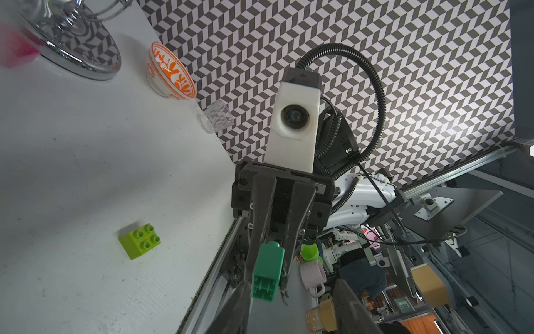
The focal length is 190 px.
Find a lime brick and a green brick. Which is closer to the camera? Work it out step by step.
Lime brick: at (139, 241), depth ≈ 24.6 cm
Green brick: at (267, 272), depth ≈ 10.9 cm
Compare the depths: 10.9 < 24.6
Closer: green brick
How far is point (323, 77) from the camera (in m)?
0.606
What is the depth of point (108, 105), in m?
0.306
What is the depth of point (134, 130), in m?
0.332
